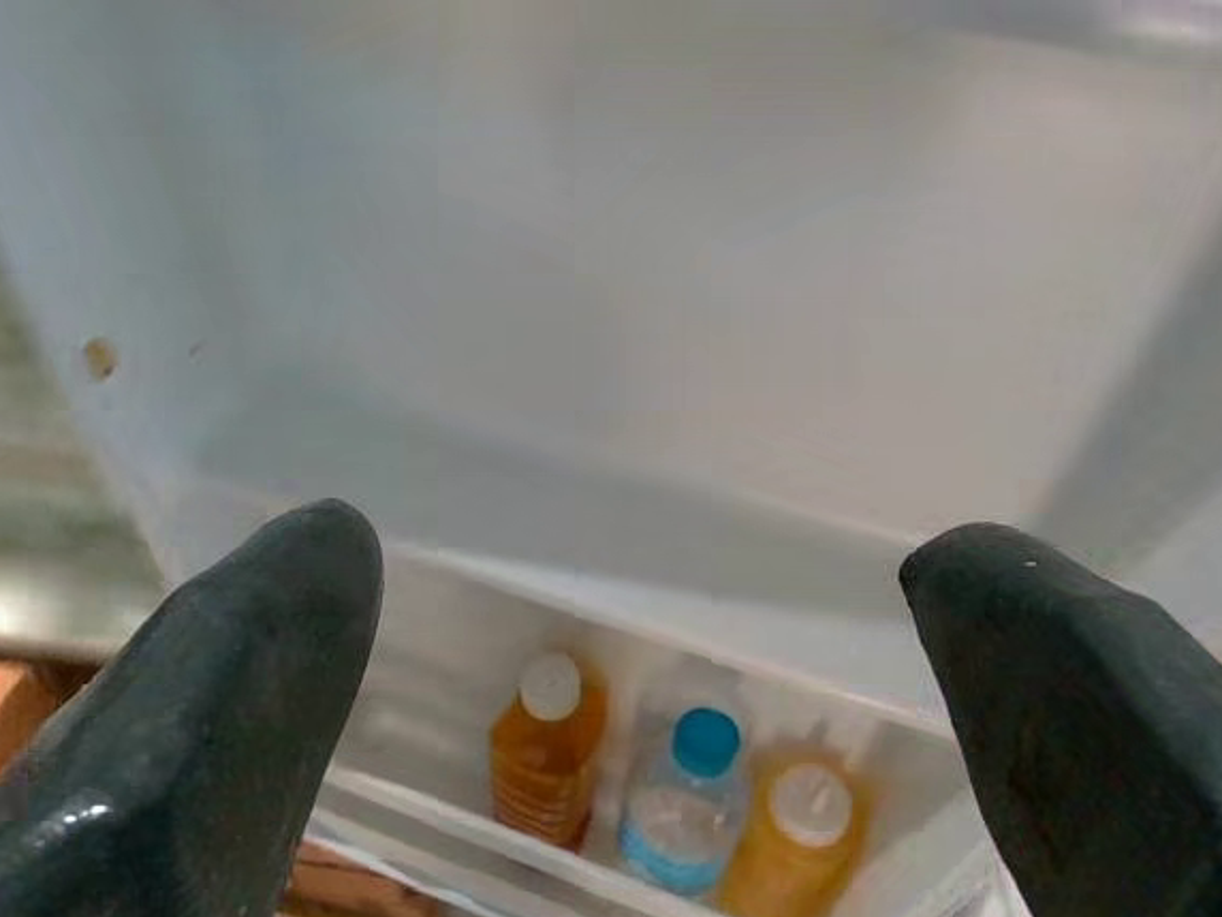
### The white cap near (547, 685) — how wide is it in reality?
1.2 in

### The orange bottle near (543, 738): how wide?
2.3 in

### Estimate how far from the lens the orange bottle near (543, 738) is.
18.0 in

